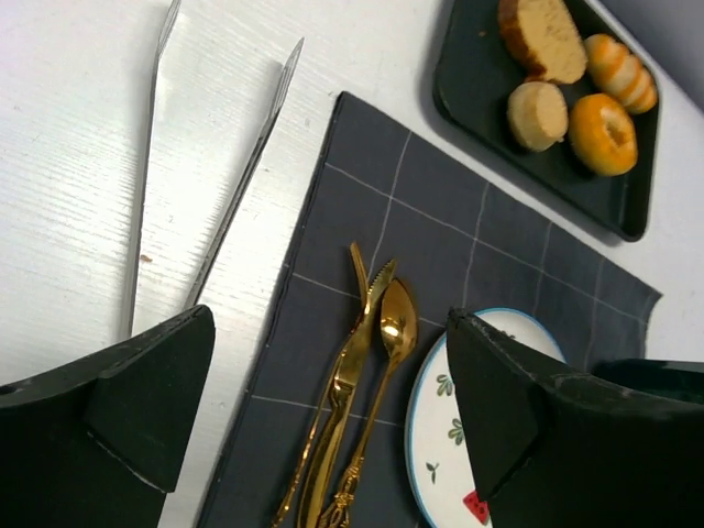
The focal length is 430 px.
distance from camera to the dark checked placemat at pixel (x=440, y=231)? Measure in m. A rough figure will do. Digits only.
0.38
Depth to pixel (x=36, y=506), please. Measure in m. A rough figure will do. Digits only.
0.07
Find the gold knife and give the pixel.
(x=347, y=375)
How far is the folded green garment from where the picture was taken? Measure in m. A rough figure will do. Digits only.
no folded green garment in this image
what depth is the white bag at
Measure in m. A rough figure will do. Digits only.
white bag not found
